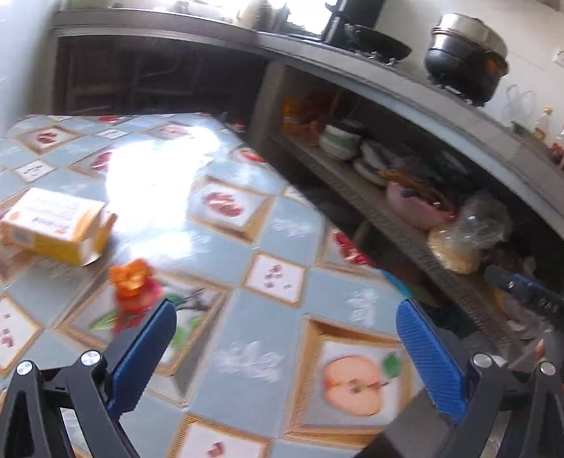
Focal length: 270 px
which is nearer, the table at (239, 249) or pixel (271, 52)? Pretty sure it's the table at (239, 249).
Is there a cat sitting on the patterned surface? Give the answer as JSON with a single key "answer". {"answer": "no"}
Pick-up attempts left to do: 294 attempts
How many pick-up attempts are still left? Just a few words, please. 294 attempts
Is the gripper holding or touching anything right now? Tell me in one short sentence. The gripper's jaws are open and don't appear to be holding anything.
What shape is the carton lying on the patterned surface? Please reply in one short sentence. It is a rectangular box.
